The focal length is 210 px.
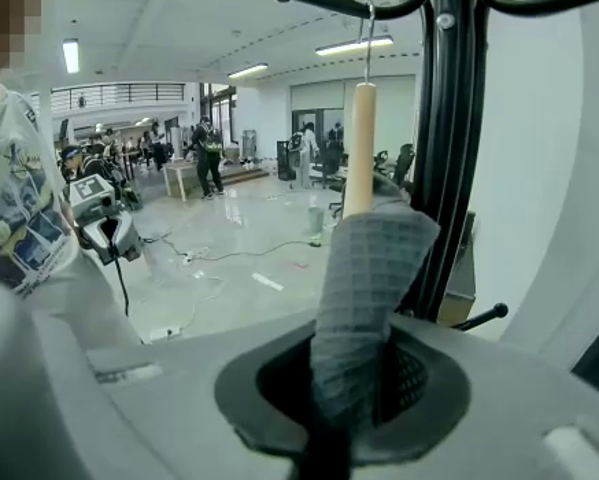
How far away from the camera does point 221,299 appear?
1.76 meters

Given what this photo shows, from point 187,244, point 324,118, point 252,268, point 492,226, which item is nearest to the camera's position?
point 492,226

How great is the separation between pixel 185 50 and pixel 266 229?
3.55m

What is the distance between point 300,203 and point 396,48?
131.31 inches

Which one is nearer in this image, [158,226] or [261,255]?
[261,255]

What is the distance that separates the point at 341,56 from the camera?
3.06 m

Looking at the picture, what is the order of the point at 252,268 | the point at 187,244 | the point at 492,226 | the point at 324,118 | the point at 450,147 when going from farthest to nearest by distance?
the point at 324,118 → the point at 187,244 → the point at 252,268 → the point at 492,226 → the point at 450,147

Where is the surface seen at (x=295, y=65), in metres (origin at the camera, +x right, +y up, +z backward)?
(-0.289, 3.754, -3.613)

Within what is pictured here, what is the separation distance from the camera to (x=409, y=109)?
9.828 feet

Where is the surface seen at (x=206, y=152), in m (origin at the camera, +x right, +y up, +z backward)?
(-1.739, 1.490, -3.517)

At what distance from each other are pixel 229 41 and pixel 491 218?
4284mm

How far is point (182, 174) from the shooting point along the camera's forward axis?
13.191ft

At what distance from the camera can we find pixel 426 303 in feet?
0.58

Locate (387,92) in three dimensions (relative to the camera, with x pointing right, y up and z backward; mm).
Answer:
(1596, 2852, -3114)

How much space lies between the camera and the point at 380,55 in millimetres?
2785

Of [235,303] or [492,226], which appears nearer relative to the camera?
[492,226]

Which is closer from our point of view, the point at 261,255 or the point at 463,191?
the point at 463,191

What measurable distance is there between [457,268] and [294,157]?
167.05 inches

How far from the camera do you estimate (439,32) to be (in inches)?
2.70

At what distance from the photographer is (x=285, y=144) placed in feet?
15.59

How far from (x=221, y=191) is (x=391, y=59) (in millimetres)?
4446

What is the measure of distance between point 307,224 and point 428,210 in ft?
9.11

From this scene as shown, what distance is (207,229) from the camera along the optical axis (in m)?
2.91
